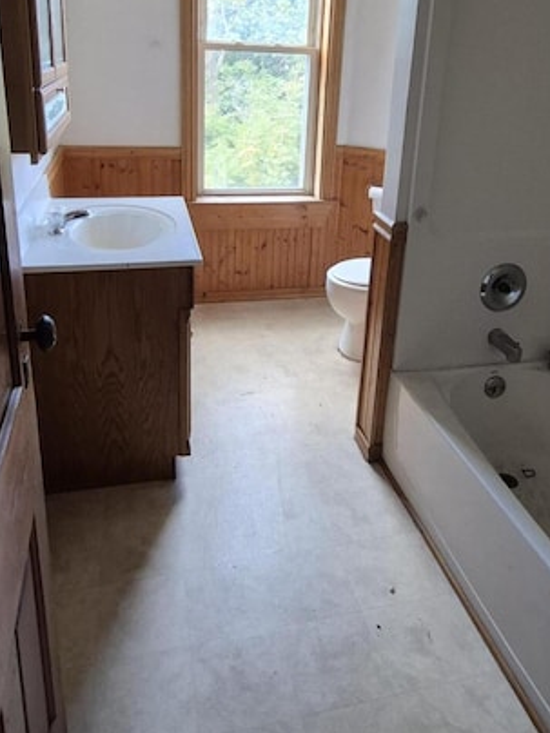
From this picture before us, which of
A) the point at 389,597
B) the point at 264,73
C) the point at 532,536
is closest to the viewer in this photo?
the point at 532,536

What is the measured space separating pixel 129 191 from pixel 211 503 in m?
1.83

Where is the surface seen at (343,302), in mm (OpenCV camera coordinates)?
(323, -331, 2861)

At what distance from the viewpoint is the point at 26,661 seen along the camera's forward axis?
1063 mm

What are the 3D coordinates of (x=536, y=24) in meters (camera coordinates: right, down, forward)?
(0.80, -1.04, 1.69)

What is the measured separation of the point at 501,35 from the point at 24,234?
163 centimetres

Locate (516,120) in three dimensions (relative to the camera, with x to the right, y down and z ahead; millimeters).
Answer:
(767, -791, 1828)

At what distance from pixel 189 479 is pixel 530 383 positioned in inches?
48.9

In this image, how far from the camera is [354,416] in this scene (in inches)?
104

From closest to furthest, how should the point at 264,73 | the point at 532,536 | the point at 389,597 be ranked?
the point at 532,536 → the point at 389,597 → the point at 264,73

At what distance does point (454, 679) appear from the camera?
1685mm

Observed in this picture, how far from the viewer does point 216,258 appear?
3.43 meters

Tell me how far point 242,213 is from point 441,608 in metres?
2.20

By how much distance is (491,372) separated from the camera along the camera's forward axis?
216 centimetres

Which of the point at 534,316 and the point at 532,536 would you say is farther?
the point at 534,316

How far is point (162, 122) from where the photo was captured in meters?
3.07

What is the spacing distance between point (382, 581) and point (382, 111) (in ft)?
7.75

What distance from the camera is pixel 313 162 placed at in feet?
11.0

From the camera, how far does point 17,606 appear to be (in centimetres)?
96

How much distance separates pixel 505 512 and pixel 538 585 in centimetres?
17

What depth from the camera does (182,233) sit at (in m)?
2.07

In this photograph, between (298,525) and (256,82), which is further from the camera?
(256,82)

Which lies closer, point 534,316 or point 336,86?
point 534,316
